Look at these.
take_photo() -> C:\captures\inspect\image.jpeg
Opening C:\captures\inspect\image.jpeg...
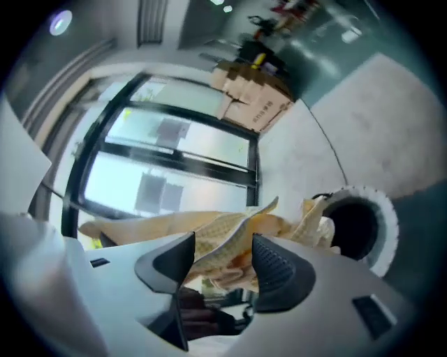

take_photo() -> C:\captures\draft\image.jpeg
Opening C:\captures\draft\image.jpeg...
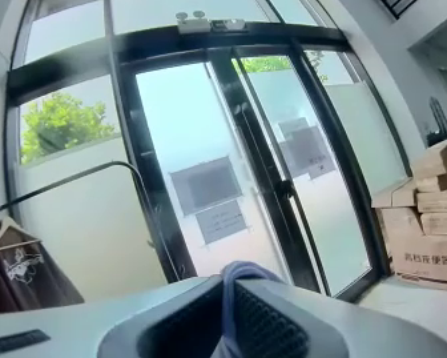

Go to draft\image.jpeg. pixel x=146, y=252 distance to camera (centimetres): 103.3
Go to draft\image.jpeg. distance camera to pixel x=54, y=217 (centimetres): 86.0
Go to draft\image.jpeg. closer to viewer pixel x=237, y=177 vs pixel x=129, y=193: pixel x=129, y=193
